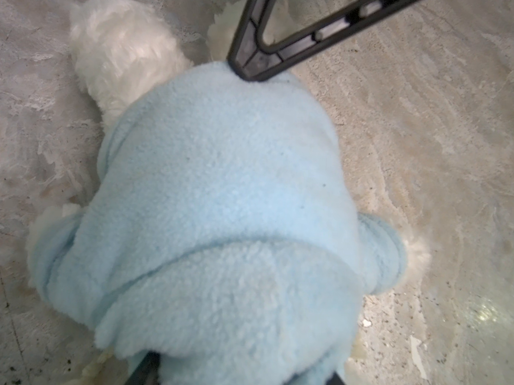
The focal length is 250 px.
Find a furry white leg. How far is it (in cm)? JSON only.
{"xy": [126, 51], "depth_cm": 13.0}
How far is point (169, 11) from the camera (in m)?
0.222
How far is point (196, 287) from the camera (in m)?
0.066
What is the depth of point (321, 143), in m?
0.100
